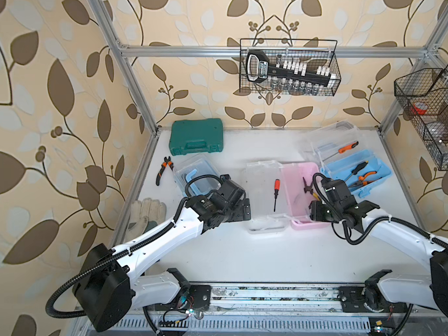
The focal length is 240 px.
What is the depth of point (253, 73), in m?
0.886
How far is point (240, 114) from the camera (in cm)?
120.0
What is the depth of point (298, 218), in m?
0.828
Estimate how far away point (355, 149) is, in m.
1.038
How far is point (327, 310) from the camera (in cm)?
73.9
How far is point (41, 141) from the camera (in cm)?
61.7
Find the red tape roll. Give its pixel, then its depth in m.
(419, 108), 0.820 m
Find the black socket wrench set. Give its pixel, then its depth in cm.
(288, 76), 86.7 cm
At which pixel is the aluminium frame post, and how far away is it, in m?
(108, 21), 0.858 m
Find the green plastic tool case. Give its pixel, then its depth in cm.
(189, 136), 115.8 cm
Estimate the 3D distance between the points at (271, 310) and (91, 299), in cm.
52.0
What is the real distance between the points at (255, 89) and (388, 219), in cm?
76.7
